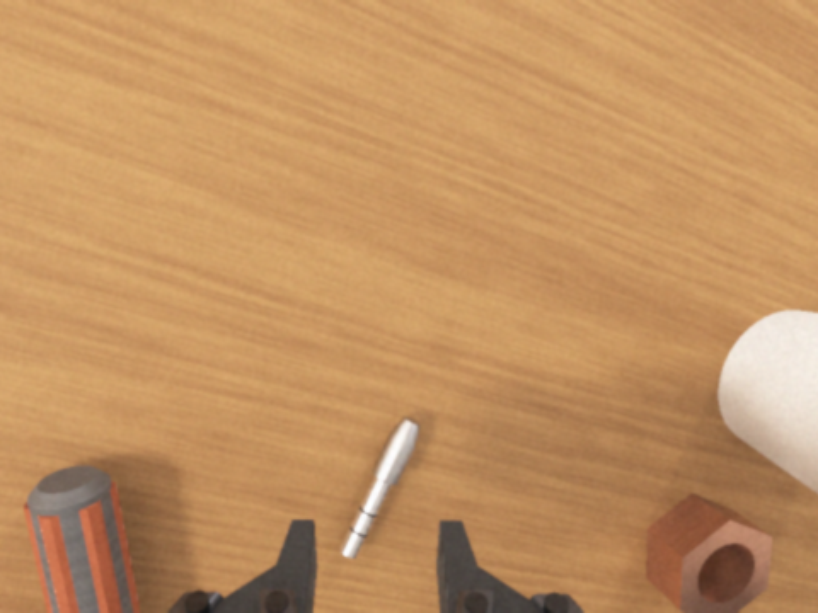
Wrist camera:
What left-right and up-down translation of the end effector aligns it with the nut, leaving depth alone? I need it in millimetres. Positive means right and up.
(135, -99)
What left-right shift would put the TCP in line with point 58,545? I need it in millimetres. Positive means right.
-86
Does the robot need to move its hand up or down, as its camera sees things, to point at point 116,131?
up
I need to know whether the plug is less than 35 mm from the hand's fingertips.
nope
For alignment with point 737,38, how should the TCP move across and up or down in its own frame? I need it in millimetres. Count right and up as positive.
(119, 87)
